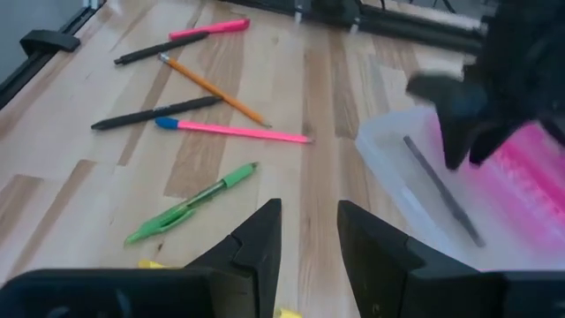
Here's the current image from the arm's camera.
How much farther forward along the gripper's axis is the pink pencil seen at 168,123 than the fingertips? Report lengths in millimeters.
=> Looks like 214 mm.
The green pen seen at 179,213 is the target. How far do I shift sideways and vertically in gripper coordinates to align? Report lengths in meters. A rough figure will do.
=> In the gripper's frame, pointing the fingers straight at the green pen seen at 179,213 calls for a shift of 0.10 m left and 0.08 m down.
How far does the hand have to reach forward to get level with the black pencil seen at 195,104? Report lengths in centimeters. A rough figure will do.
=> The black pencil seen at 195,104: 25 cm.
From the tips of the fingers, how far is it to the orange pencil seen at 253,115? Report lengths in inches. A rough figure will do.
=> 10 in in a straight line.
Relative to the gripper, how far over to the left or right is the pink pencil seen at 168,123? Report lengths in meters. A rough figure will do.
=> Maybe 0.14 m left.
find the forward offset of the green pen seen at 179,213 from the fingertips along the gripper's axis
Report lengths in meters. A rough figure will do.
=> 0.13 m forward.
